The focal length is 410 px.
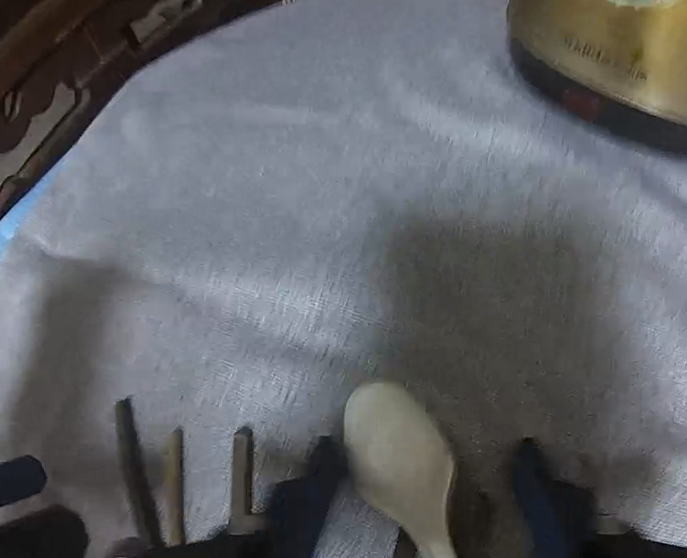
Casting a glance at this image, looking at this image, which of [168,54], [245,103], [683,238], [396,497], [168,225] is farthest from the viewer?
[168,54]

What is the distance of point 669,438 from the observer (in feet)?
0.32

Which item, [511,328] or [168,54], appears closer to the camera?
[511,328]

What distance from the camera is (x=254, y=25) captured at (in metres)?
0.31

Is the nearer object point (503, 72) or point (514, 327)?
point (514, 327)

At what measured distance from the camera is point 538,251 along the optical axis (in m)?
0.14

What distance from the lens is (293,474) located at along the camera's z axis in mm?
126

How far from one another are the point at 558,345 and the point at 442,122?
12.1 centimetres

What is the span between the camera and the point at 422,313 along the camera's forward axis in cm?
14.2

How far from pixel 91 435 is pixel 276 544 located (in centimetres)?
13.8

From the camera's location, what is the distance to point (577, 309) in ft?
0.42

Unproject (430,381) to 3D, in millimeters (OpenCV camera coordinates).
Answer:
(28, 34, 130)

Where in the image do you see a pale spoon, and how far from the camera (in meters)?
(409, 469), 0.112 meters

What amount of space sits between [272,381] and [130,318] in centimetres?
8.6

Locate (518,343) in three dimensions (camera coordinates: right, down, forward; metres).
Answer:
(0.059, 0.021, 0.128)

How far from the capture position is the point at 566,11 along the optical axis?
0.444 feet

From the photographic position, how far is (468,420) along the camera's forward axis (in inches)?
4.73

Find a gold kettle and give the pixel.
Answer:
(649, 1)

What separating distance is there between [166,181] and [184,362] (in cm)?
11.5
